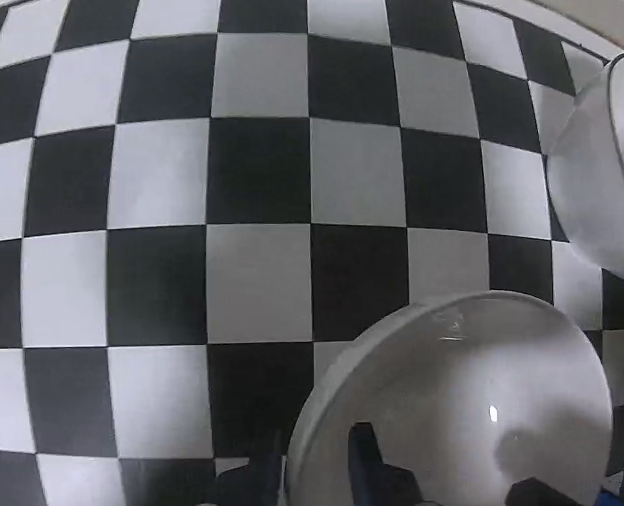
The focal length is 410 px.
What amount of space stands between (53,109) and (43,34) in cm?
5.5

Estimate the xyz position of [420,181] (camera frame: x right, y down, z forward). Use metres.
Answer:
(0.050, -0.035, 0.186)

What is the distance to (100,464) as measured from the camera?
14.6 cm

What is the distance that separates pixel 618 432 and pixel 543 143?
192 mm

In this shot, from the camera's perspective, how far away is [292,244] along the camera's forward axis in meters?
0.17

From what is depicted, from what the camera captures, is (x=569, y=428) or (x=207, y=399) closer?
(x=569, y=428)

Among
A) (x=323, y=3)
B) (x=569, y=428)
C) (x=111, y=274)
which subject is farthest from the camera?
(x=323, y=3)

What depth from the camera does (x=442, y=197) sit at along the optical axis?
18.7cm

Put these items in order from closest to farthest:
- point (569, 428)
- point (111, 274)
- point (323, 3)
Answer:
point (569, 428) < point (111, 274) < point (323, 3)

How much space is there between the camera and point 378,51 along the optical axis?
0.632ft

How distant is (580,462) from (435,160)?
14.7cm

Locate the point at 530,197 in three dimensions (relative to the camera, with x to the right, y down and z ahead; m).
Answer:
(0.116, -0.034, 0.198)

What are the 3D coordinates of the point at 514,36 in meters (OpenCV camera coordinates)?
(0.126, -0.145, 0.213)

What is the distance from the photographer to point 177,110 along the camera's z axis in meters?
0.17

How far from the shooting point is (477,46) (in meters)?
0.21

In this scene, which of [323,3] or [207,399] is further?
[323,3]

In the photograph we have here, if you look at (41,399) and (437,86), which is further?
(437,86)

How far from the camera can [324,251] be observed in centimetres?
17.5

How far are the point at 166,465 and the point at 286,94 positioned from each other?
0.17m

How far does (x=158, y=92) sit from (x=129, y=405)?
0.461ft

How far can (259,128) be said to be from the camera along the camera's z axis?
0.580 ft

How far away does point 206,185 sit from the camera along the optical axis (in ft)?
0.56

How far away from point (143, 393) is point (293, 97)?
147mm
